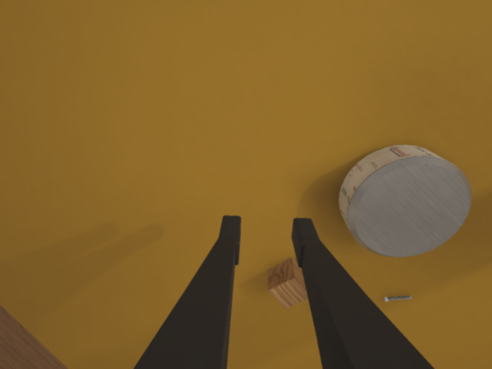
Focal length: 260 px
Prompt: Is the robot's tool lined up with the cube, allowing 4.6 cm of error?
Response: no

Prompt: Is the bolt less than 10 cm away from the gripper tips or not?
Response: no

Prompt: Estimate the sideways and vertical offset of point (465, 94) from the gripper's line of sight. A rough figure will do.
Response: 14 cm right and 6 cm up

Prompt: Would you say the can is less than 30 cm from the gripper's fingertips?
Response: yes

